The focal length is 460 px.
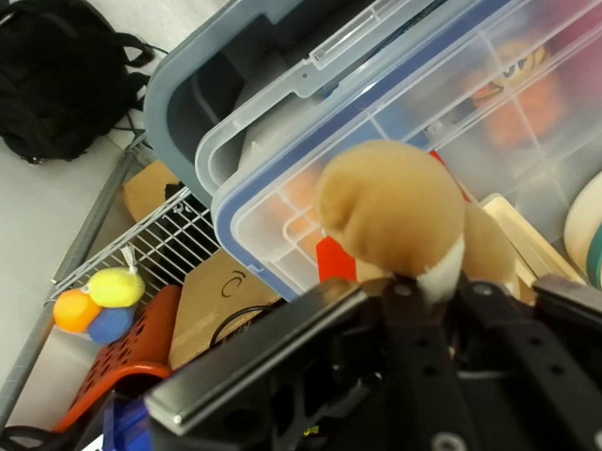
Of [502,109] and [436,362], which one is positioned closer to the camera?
[436,362]

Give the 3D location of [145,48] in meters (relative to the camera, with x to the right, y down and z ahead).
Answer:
(-0.401, -0.461, 1.235)

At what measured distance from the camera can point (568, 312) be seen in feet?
0.365

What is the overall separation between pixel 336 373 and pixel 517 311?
0.050m

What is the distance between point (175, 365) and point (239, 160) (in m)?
0.357

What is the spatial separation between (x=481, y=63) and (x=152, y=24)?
114.7cm

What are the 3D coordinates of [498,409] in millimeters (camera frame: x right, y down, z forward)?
(38, 35, 85)

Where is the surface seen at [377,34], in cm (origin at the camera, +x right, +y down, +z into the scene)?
(5.7, -14.2, 33.8)

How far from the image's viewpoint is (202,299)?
0.705 m

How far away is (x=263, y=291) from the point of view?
0.603 metres

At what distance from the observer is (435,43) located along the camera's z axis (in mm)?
289

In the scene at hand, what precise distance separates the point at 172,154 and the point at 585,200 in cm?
33.6

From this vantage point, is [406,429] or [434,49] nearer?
[406,429]

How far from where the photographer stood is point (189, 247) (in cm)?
79.8

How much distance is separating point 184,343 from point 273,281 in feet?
1.066

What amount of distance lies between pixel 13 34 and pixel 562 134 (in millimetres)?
1024

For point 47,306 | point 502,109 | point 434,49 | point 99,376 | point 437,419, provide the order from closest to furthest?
point 437,419 → point 434,49 → point 502,109 → point 99,376 → point 47,306

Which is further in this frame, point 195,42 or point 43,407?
point 43,407

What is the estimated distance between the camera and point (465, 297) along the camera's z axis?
0.124 meters

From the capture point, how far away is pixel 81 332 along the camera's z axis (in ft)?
2.636

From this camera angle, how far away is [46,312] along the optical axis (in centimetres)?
78.7

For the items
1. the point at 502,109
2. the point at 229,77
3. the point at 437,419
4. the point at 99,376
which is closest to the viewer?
the point at 437,419

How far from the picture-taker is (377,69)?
30.3 centimetres
